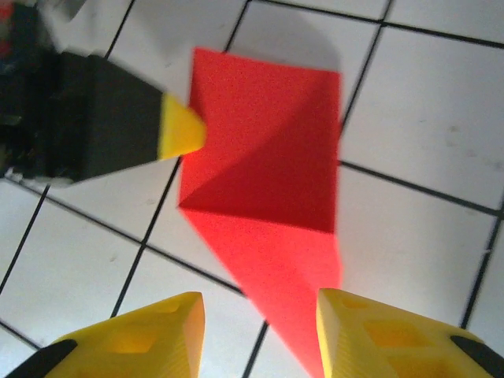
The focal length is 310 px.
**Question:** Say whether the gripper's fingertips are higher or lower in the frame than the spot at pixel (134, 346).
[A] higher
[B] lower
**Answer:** [A] higher

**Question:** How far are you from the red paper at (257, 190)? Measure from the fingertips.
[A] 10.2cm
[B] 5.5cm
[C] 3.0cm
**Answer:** [A] 10.2cm

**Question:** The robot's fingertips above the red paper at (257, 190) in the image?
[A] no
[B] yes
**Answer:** [A] no

